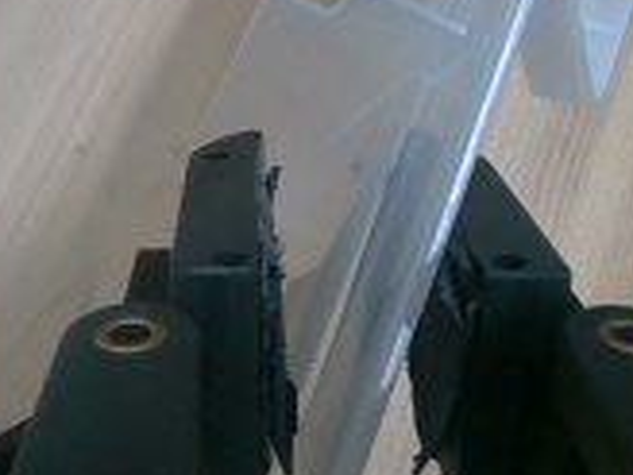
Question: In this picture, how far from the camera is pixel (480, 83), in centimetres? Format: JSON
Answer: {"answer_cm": 7.8}

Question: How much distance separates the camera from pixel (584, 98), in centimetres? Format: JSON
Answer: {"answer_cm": 13.7}

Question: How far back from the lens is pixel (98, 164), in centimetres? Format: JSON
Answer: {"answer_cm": 17.0}

